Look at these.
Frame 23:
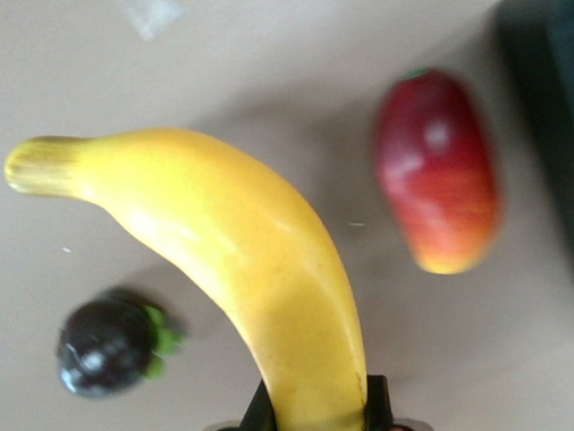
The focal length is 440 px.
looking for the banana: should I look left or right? Left
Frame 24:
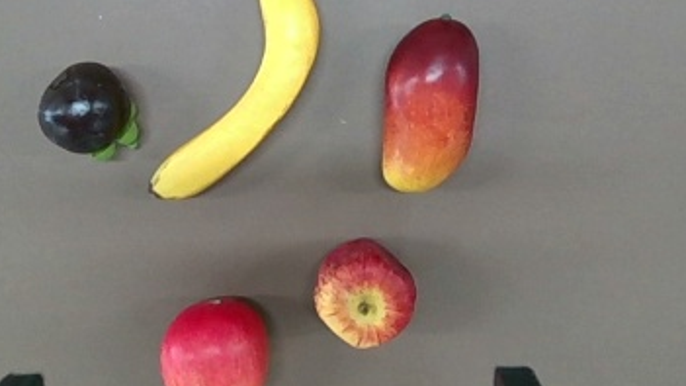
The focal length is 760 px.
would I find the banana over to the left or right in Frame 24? Left
